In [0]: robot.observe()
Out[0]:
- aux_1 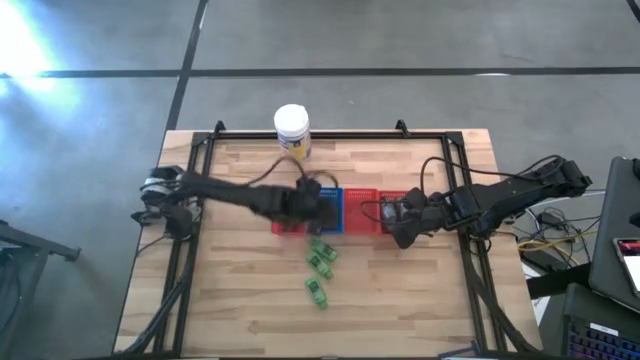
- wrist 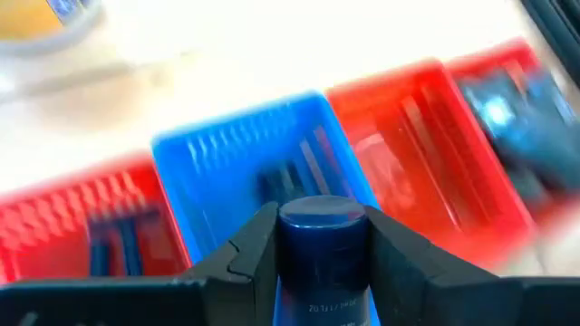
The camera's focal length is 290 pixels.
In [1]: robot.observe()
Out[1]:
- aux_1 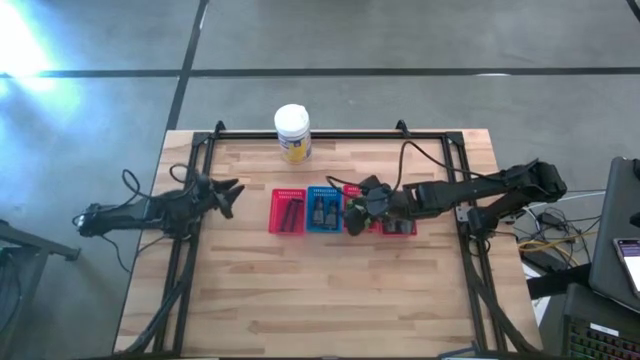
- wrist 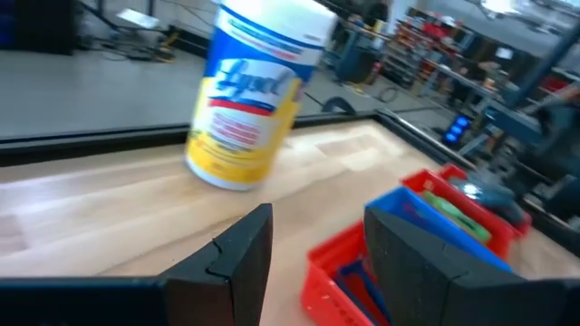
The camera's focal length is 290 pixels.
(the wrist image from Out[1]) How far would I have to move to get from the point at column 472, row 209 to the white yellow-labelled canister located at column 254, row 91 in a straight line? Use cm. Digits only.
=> 38
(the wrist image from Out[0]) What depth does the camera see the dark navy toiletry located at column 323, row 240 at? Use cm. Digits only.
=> 8
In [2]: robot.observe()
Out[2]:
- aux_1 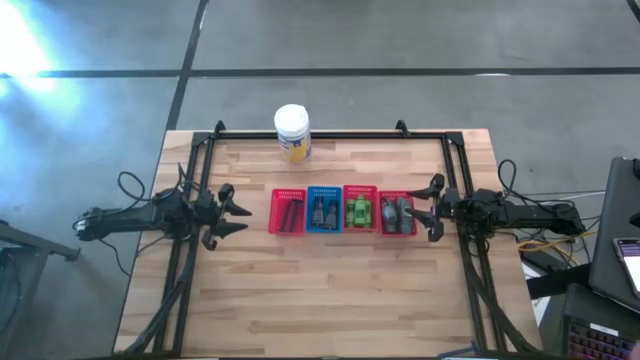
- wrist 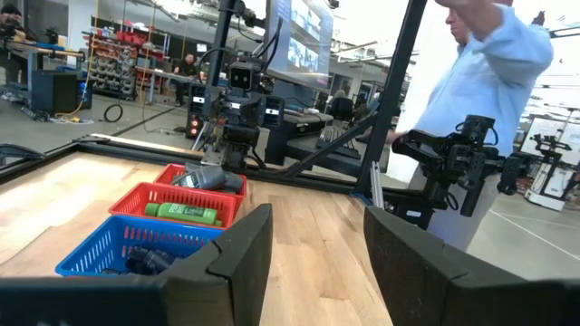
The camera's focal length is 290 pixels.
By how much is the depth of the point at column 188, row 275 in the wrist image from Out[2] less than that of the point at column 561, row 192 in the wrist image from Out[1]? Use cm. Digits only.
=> 79
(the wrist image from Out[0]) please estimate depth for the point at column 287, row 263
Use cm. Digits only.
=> 9
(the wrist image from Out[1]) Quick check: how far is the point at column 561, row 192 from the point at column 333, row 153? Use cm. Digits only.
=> 76
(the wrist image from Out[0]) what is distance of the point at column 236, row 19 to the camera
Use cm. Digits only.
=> 30
